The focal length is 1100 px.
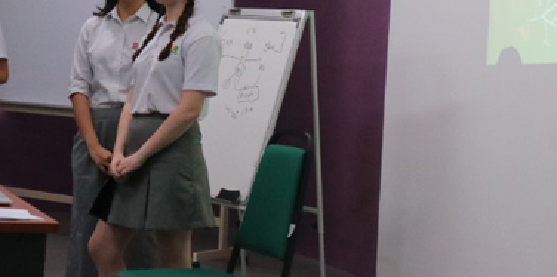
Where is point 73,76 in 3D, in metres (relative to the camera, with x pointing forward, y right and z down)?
(3.73, -0.69, -0.21)

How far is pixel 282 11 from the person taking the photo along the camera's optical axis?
17.8 feet

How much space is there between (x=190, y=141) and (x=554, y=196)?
150 cm

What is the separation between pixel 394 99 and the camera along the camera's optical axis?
17.2ft

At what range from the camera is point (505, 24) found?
14.3 feet

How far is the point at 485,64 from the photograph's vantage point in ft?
14.7

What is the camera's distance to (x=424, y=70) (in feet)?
16.3

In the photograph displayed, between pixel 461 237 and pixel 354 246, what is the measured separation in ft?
4.06

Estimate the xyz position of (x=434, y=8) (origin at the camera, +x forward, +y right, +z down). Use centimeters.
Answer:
(490, 70, -58)

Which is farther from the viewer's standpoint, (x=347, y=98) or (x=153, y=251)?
(x=347, y=98)

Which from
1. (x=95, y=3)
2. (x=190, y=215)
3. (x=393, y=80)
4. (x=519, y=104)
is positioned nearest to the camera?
(x=190, y=215)

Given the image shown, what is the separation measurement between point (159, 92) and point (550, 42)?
63.0 inches

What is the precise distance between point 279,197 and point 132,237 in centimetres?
56

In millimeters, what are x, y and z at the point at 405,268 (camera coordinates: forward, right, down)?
(5082, 584, 600)

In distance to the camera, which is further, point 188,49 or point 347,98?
point 347,98

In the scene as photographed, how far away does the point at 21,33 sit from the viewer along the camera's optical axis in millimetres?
7023

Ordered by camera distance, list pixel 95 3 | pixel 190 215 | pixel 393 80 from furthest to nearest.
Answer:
pixel 95 3
pixel 393 80
pixel 190 215

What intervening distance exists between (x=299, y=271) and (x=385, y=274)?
749 millimetres

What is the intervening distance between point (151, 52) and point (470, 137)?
1720 mm

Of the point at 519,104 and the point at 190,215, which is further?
the point at 519,104

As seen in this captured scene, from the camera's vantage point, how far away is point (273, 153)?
3.41 metres

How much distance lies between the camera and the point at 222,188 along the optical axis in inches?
213

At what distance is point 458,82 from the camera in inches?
185
